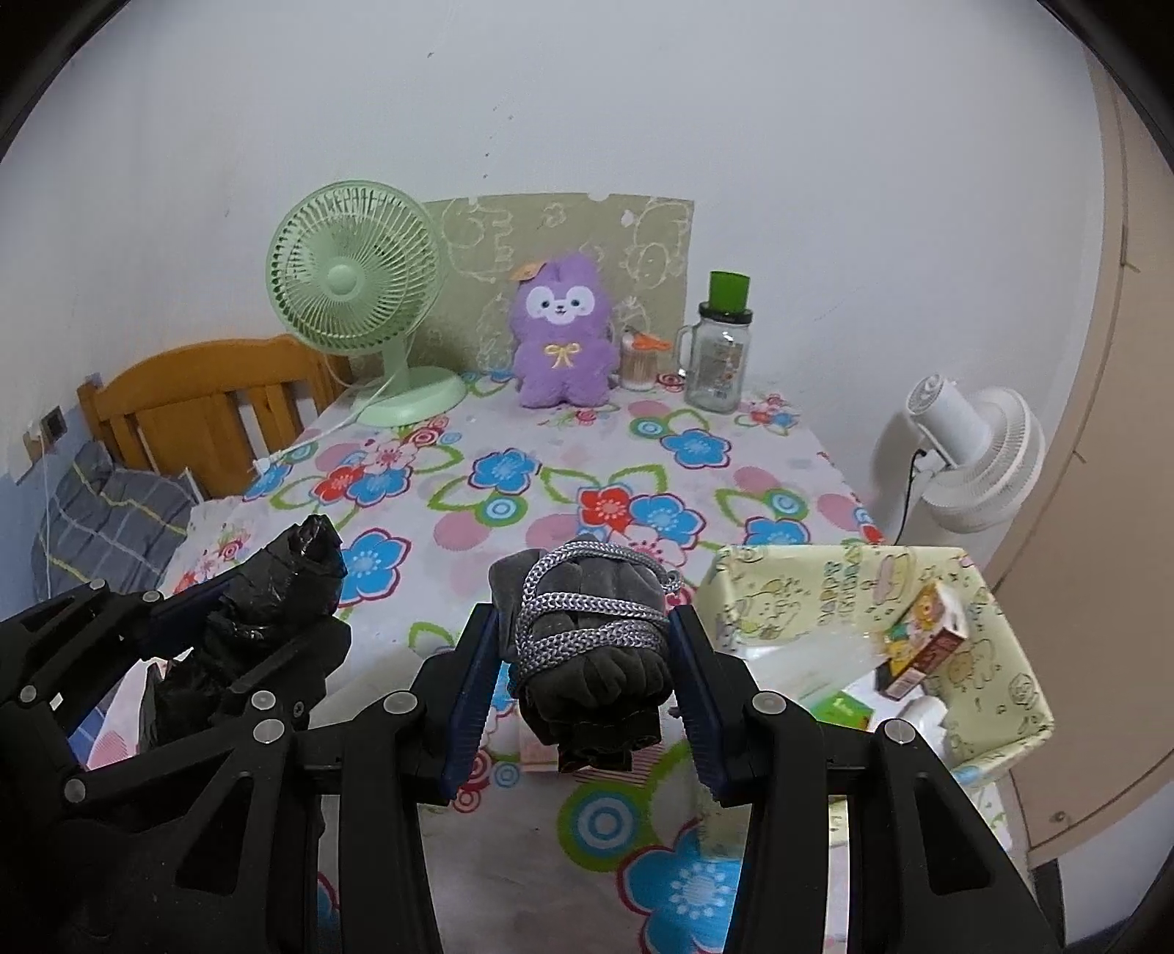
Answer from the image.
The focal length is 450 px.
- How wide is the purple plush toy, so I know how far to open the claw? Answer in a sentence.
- The width across the purple plush toy works out to 12.6 cm.
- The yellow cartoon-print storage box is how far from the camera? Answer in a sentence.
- The camera is separated from the yellow cartoon-print storage box by 25.1 cm.
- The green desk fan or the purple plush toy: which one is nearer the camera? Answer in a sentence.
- Checking the green desk fan against the purple plush toy, the one with less depth is the green desk fan.
